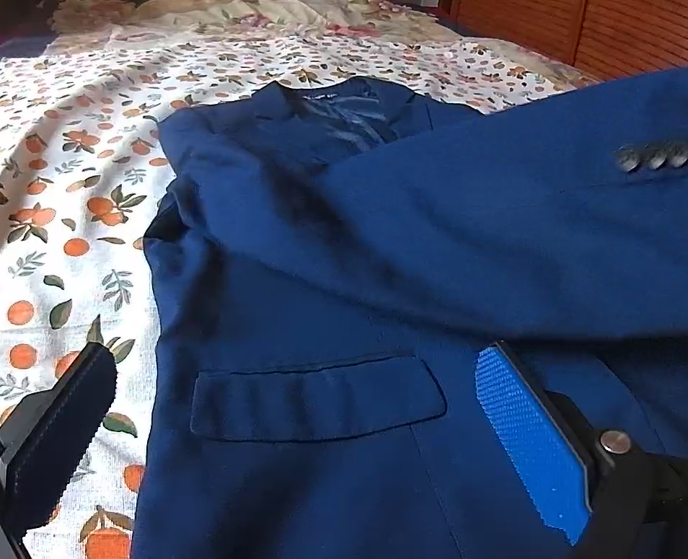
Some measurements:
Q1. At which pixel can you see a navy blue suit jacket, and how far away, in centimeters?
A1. (336,459), 20cm

